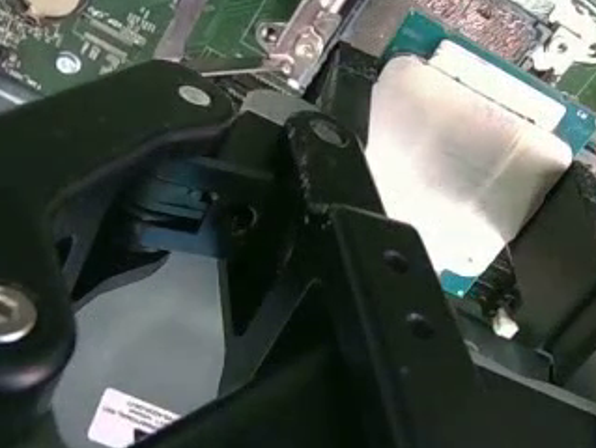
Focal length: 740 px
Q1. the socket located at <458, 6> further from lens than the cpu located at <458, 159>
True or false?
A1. true

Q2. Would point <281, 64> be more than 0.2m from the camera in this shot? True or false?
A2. true

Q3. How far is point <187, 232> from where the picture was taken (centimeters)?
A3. 11.4cm

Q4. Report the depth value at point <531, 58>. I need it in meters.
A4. 0.239m

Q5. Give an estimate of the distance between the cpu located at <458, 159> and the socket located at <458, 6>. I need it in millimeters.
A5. 105mm

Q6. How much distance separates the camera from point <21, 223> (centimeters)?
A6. 7.7cm

